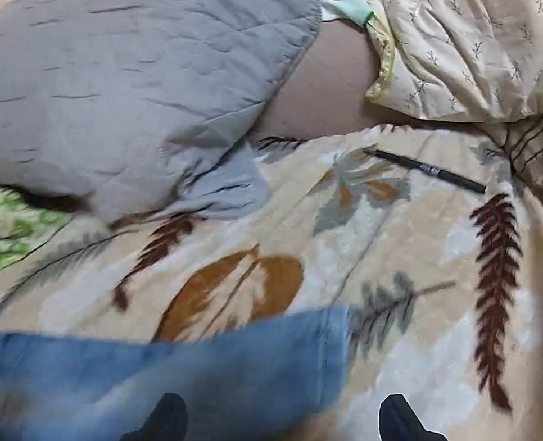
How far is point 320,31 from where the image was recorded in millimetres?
422

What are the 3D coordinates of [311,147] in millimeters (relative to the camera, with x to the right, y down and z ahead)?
(52, -98, 452)

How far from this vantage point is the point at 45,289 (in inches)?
13.56

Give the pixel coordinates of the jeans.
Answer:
[139,377]

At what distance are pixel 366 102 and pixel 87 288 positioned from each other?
1.371 ft

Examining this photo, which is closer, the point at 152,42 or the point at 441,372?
the point at 441,372

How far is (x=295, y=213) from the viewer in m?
0.354

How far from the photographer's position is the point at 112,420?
18.3cm

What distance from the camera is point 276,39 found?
0.388 meters

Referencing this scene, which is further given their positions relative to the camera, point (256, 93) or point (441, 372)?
point (256, 93)

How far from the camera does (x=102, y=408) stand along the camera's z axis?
19.2 cm

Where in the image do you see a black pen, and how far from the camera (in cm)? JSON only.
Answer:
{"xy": [426, 170], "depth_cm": 37.5}

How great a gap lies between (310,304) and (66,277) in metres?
0.280

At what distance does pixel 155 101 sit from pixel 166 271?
179 millimetres

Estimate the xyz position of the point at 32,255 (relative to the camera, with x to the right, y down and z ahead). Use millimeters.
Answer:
(-331, 27, 399)

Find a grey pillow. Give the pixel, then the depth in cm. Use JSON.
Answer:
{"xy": [128, 79], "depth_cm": 33.8}

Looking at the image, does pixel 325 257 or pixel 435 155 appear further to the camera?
pixel 435 155

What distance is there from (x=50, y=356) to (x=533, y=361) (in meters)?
0.424

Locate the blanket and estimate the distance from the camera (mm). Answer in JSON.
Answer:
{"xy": [415, 360], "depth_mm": 225}

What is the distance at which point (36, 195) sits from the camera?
415mm

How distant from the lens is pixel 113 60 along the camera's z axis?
339 mm

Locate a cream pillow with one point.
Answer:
(493, 34)
